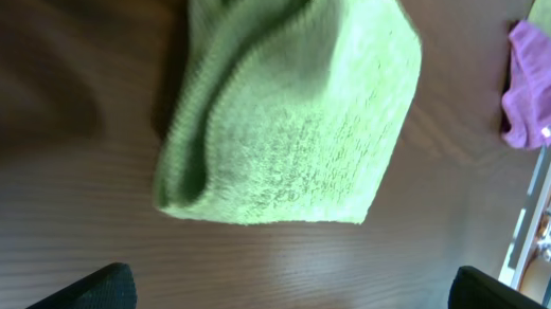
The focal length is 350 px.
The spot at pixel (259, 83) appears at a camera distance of 13cm.
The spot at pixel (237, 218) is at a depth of 14cm.
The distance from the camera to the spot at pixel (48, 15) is 11cm.
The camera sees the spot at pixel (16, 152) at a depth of 11cm.
